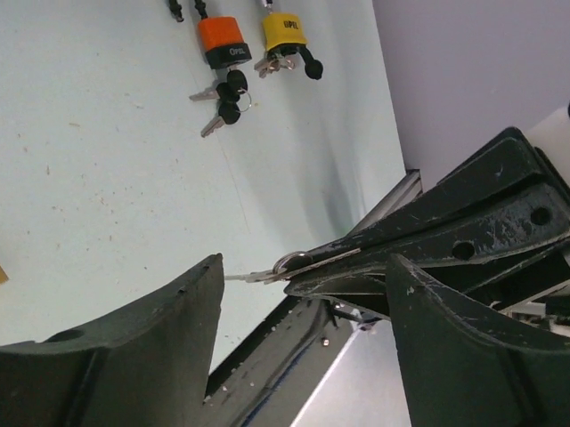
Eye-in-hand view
1. Is the spot at pixel 181,44 at less than 23 centimeters from the camera?
No
2. Camera distance of the spot at pixel 468,372 in centimeters? Round it.
Approx. 7 centimeters
3. Tell me the distance from the viewpoint to the spot at pixel 402,133. Measure in centimeters. Round it.
Approx. 76 centimeters
4. does the spot at pixel 147,118 sit closer to the lens than the spot at pixel 267,169 does
Yes
